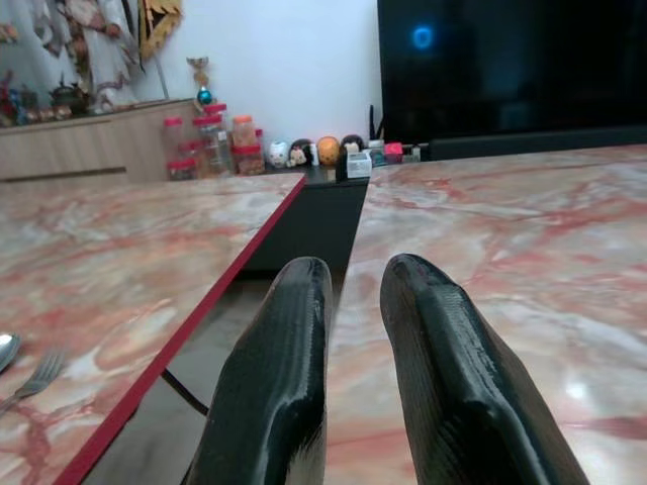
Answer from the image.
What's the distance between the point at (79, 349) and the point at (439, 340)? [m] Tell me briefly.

roughly 0.427 m

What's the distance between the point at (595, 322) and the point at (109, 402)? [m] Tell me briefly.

roughly 0.392 m

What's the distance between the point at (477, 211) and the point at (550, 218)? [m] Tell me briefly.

roughly 0.097 m

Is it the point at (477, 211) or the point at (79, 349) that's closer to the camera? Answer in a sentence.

The point at (79, 349) is nearer the lens.

